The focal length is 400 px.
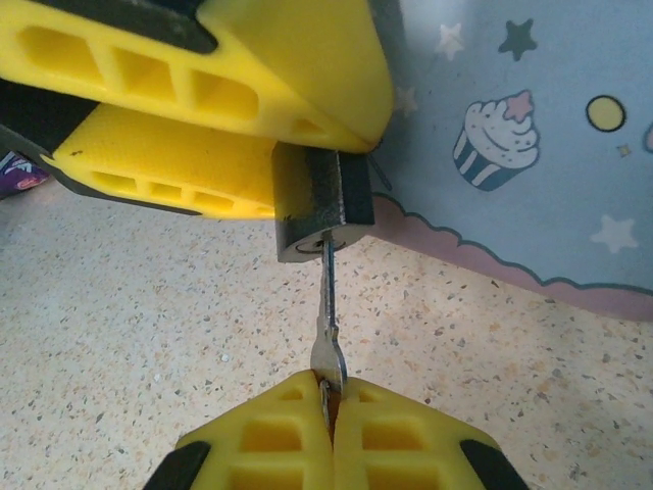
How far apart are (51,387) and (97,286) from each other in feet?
0.237

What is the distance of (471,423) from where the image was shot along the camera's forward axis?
0.442ft

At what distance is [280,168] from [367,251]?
0.113m

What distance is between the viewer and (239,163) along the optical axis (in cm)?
9.9

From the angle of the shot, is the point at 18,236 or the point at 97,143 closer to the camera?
the point at 97,143

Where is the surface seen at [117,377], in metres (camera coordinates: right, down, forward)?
(-0.115, 0.070, 0.216)

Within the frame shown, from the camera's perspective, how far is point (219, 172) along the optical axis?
0.319 feet

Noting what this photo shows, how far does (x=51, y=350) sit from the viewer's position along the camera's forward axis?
256 millimetres

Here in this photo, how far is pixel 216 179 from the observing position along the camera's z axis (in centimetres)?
9.7

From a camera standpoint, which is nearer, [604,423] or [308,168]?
[308,168]

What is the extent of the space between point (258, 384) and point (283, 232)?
11.1 centimetres

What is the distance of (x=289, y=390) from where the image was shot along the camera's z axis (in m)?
0.082

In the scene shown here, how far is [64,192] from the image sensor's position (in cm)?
41.3

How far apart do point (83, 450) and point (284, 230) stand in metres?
0.185

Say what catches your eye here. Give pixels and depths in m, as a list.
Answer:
- key (327,307): 0.087 m
- padlock (321,209): 0.077 m

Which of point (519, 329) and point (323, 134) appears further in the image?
point (519, 329)

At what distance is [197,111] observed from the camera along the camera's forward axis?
66 millimetres

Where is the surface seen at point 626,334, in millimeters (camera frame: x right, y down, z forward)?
(100, 28, 132)
